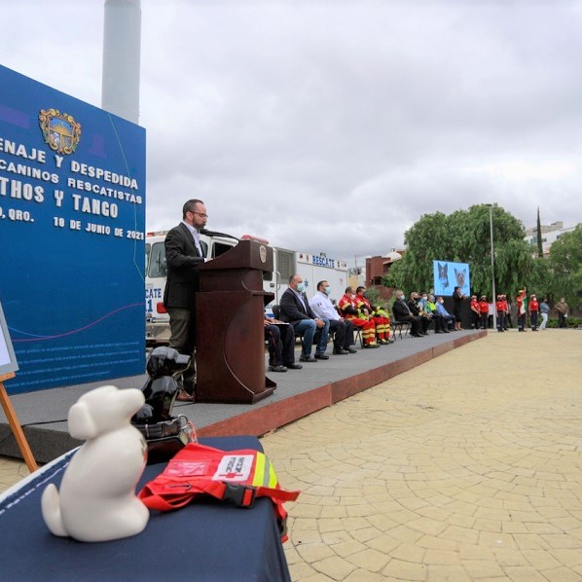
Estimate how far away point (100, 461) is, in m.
1.15
